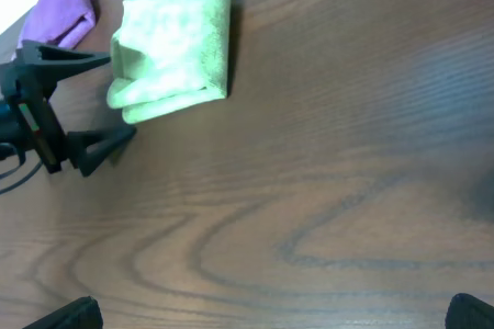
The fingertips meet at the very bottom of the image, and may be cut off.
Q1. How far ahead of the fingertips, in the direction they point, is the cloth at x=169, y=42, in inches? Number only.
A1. 12.8

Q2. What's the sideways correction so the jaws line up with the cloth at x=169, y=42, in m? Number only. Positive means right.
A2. -0.104

